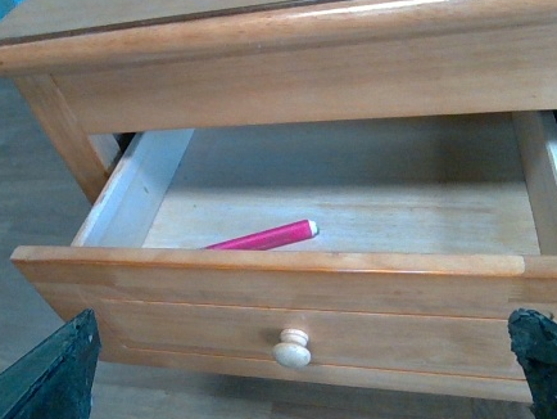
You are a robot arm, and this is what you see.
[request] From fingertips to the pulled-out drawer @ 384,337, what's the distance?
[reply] about 23.0 cm
